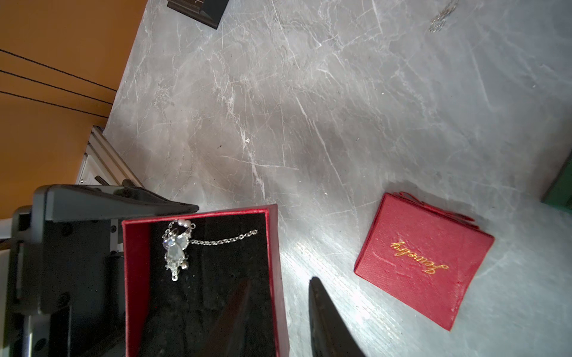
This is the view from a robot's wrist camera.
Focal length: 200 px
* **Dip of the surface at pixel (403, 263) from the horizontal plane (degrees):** 2
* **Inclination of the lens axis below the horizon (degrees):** 65
